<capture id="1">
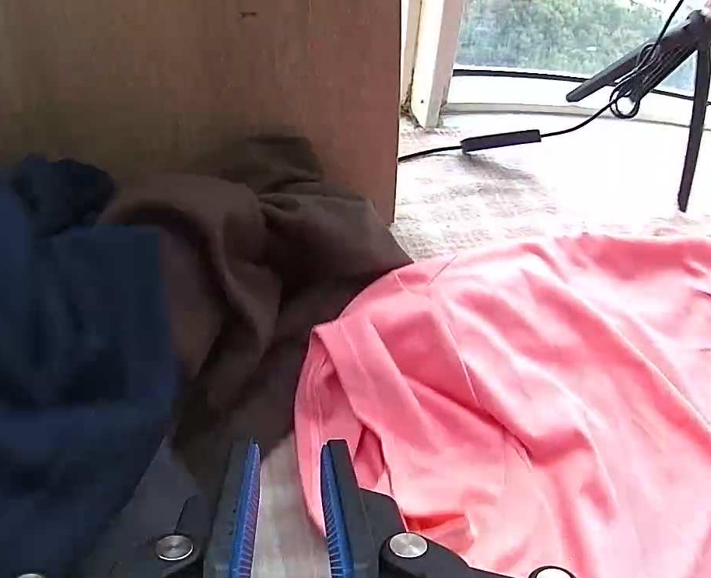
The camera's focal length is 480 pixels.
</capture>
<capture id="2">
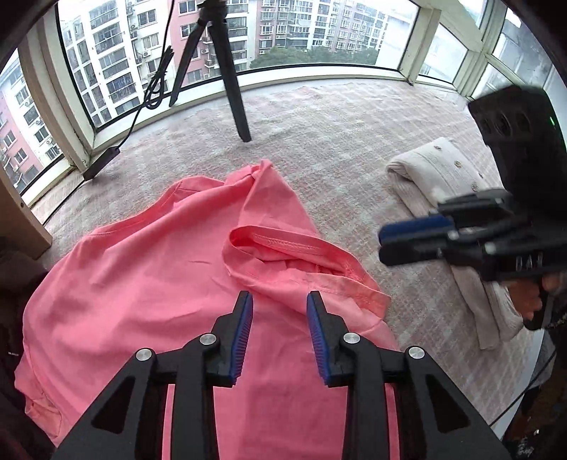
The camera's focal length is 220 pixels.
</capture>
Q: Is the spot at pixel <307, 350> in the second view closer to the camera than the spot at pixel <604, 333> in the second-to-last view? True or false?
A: True.
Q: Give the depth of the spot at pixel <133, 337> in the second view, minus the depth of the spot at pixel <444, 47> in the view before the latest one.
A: -9 inches.
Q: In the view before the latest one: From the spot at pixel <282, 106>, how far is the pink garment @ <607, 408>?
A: 10 inches.
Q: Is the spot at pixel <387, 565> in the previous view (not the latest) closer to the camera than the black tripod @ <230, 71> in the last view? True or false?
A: True.
